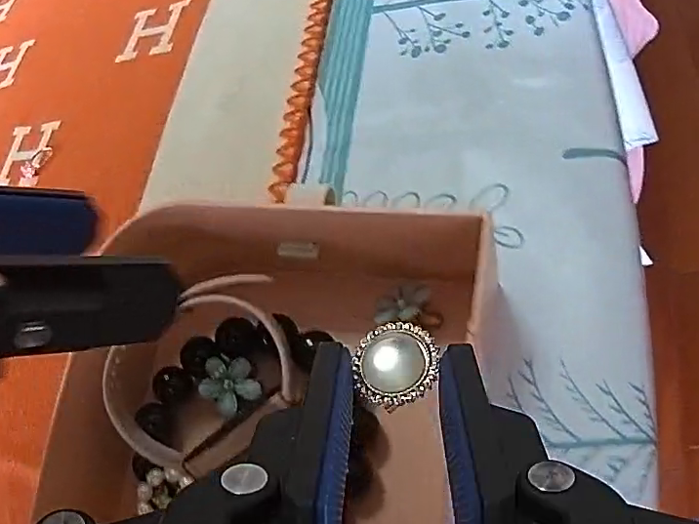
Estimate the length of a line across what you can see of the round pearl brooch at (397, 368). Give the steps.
Actual size: about 1.7 cm
Opposite edges: (374, 331), (417, 399)
Size in the image = sqrt((417 - 374)^2 + (399 - 331)^2) = 80 px
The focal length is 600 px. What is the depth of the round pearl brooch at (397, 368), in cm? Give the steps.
Depth = focal length * actual size / size in the image = 600 * 1.7 / 80 = 12.8 cm
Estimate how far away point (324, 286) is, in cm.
21.6
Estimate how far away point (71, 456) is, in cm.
17.1
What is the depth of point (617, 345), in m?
0.190
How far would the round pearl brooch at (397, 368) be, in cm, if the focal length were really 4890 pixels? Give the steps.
Depth = focal length * actual size / size in the image = 4890 * 1.7 / 80 = 103.9 cm
